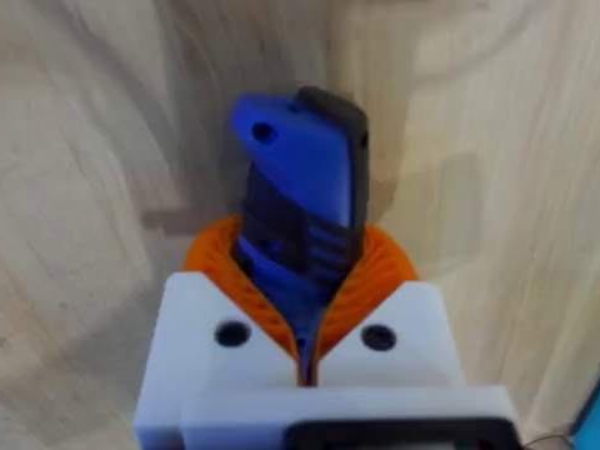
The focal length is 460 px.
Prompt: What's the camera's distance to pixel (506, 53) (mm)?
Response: 173 millimetres

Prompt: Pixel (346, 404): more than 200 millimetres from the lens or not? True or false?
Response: False

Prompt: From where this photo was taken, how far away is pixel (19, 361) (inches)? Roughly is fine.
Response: 8 inches

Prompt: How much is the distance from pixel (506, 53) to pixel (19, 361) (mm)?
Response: 250 millimetres

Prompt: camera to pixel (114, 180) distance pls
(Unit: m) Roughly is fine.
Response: 0.17 metres

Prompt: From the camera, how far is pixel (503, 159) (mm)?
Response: 203 millimetres

